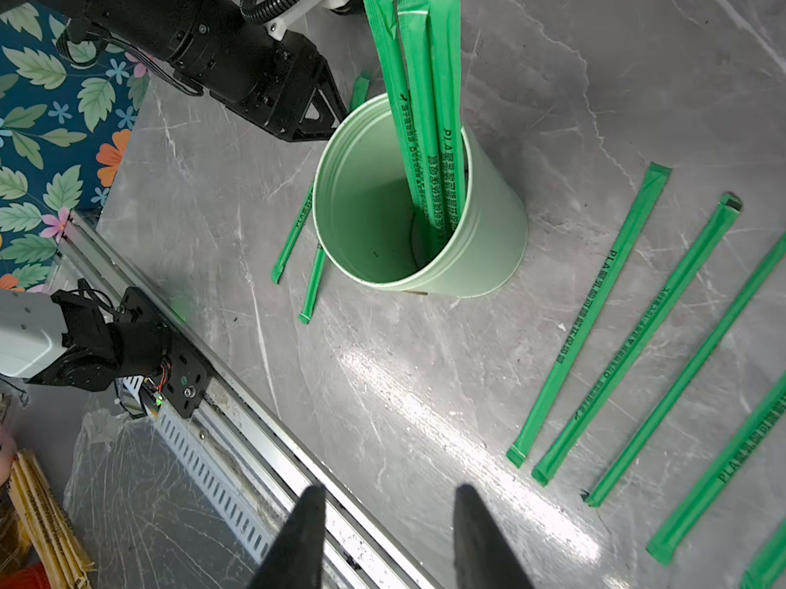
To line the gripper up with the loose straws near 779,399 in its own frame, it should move 25 centimetres to the right and 10 centimetres down.
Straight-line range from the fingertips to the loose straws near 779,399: 30 centimetres.
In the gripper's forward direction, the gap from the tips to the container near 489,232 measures 17 centimetres.
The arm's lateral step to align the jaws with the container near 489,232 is 7 centimetres to the right.
